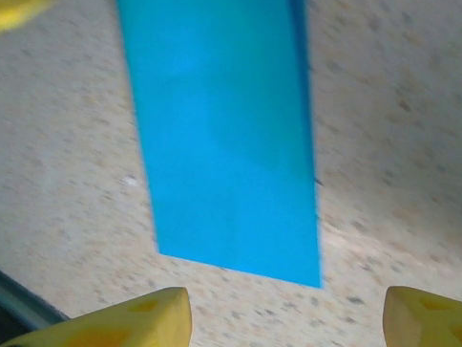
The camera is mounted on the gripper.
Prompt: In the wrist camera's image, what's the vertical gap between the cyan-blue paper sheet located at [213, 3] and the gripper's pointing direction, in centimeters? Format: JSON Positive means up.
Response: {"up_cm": 6.5}

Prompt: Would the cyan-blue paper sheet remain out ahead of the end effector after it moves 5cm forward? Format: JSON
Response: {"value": true}

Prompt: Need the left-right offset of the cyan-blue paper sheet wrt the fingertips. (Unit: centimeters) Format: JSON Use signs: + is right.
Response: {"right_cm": -2.9}

